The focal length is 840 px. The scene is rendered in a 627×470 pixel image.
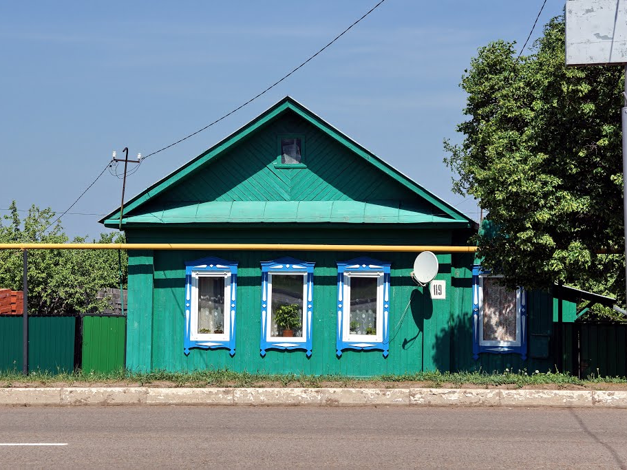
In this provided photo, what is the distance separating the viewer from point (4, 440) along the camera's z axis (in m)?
9.71

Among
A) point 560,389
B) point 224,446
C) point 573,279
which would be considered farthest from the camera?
point 573,279

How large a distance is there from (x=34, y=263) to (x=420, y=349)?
2744 centimetres

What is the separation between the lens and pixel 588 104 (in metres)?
14.5

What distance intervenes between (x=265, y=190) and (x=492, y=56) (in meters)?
15.5

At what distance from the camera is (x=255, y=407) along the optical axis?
41.7ft

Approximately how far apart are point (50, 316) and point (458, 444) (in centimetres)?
1112

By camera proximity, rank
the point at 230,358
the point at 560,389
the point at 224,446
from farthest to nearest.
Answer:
the point at 230,358 → the point at 560,389 → the point at 224,446

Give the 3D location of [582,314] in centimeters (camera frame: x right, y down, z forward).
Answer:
(916, 272, 2869)

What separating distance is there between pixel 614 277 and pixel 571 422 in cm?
480

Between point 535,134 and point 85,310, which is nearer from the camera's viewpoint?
point 535,134

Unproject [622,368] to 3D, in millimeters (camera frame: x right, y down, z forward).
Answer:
(6322, 2732, 17253)

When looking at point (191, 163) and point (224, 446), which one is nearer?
point (224, 446)

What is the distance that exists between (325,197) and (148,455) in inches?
390

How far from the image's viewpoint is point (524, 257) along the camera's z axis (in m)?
15.1

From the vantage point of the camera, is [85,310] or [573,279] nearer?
[573,279]

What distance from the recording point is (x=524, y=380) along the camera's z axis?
522 inches

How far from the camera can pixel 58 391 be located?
13100mm

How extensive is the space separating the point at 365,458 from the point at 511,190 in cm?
730

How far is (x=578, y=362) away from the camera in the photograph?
17.3 meters

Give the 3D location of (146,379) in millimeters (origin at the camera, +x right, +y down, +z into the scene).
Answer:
(-2805, 2434, 14120)

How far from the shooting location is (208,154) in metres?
17.7

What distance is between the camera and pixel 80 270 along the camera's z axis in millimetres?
43223
